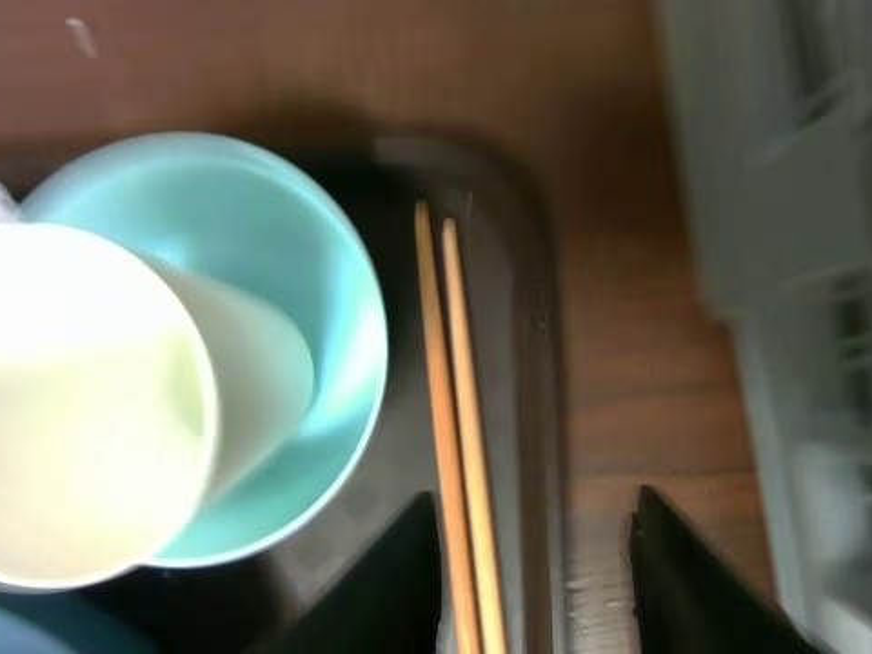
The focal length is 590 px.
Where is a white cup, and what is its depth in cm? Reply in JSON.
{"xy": [133, 371], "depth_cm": 13.0}
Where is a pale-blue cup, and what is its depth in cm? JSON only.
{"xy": [193, 198], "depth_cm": 17.8}
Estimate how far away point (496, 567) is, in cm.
20.4
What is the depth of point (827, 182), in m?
0.127
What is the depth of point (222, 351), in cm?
13.2
